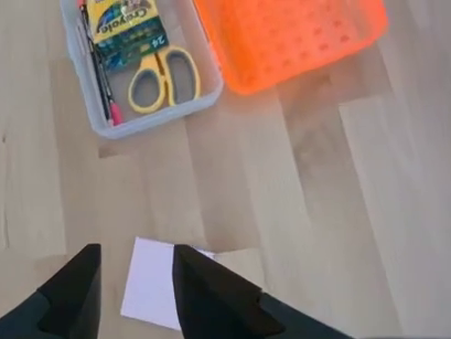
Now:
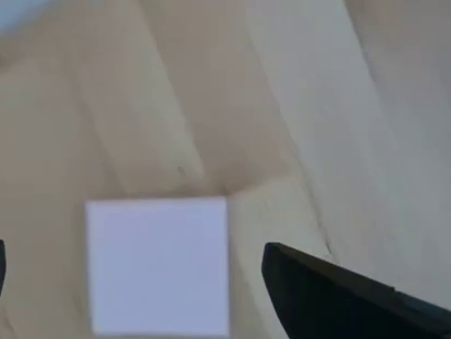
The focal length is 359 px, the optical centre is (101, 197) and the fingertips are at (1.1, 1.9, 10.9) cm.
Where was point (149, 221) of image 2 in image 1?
[168, 256]
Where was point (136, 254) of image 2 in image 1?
[155, 273]
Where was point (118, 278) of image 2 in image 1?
[141, 285]
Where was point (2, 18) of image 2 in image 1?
[118, 134]
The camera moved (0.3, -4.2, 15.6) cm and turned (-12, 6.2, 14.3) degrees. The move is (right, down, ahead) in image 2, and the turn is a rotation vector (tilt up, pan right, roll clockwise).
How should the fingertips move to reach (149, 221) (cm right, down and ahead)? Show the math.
In image 1: (168, 256)
Lens distortion: small
With the camera's turn undone = (168, 256) rotated by (12, -6.2, -14.3) degrees = (131, 168)
Disparity in y = 168 - 221 = -53 px
Pixels from centre = 168 - 197 = -29 px
Depth = (focal length * move down - pixels from centre * move ahead) / disparity = (359 * (-4.2) - (-29) * 15.6) / (-53) = (-1507.8 - (-452.4)) / (-53) = -1055.4 / (-53) = 19.9 cm
Right of the camera = (x - centre x) * depth / focal length = (149 - 101) * 19.9 / 359 = 2.7 cm
Down from the camera = (y - centre y) * depth / focal length = (221 - 197) * 19.9 / 359 = 1.3 cm
From the fingertips = (right, down, depth) - fingertips = (2.7, 1.3, 19.9) - (1.1, 1.9, 10.9) = (1.6, -0.6, 9.0) cm
Between the fingers? no
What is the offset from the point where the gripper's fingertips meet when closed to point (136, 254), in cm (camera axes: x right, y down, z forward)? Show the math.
In image 1: (155, 273)
Lens distortion: small
With the camera's turn undone = (155, 273) rotated by (12, -6.2, -14.3) degrees = (123, 187)
Disparity in y = 187 - 254 = -67 px
Pixels from centre = 187 - 197 = -10 px
Depth = (focal length * move down - pixels from centre * move ahead) / disparity = (359 * (-4.2) - (-10) * 15.6) / (-67) = (-1507.8 - (-156)) / (-67) = -1351.8 / (-67) = 20.2 cm
Right of the camera = (x - centre x) * depth / focal length = (136 - 101) * 20.2 / 359 = 2.0 cm
Down from the camera = (y - centre y) * depth / focal length = (254 - 197) * 20.2 / 359 = 3.2 cm
From the fingertips = (right, down, depth) - fingertips = (2.0, 3.2, 20.2) - (1.1, 1.9, 10.9) = (0.9, 1.3, 9.3) cm
Between the fingers? no
